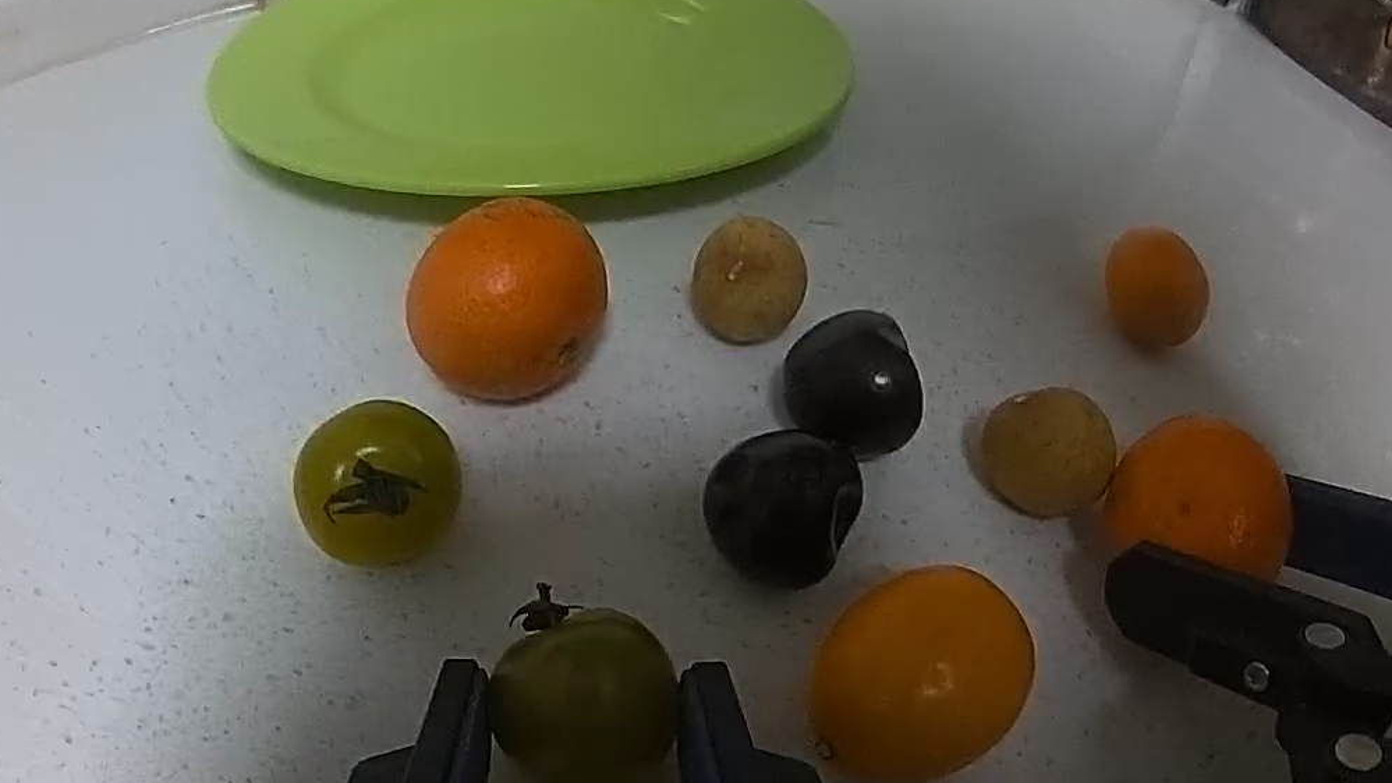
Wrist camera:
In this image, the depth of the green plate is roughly 274mm.
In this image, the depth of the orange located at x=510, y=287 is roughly 152mm.
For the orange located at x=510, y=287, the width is 40mm.
